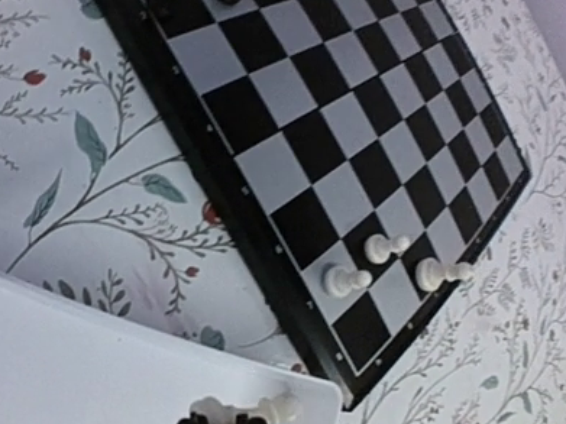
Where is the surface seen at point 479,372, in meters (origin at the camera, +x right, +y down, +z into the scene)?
(0.146, 0.117, 0.332)

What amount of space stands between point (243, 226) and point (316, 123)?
0.074 m

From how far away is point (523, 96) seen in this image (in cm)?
46.5

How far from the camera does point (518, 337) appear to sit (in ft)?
1.220

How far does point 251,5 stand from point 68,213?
14.8 centimetres

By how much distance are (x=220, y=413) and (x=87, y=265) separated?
0.387ft

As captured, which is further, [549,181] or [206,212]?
[549,181]

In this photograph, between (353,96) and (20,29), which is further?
(353,96)

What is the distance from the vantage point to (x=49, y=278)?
18.4cm

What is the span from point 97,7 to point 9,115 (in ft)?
0.240

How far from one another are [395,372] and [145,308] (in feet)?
0.522

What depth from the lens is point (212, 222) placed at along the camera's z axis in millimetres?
232

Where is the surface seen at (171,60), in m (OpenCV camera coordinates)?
(-0.051, -0.071, 0.218)

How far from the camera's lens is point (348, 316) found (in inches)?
9.73

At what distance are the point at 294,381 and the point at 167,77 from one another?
0.496 ft

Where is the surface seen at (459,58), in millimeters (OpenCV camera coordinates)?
(144, -120, 368)

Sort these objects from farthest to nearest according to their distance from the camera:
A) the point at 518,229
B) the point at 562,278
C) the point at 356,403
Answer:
the point at 562,278, the point at 518,229, the point at 356,403

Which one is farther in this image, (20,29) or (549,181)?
(549,181)

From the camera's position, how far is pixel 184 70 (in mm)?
220

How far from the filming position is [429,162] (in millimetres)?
311

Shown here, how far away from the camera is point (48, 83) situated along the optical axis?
197mm

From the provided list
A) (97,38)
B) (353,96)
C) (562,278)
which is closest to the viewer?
(97,38)

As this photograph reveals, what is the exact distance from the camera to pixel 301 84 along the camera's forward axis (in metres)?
0.260
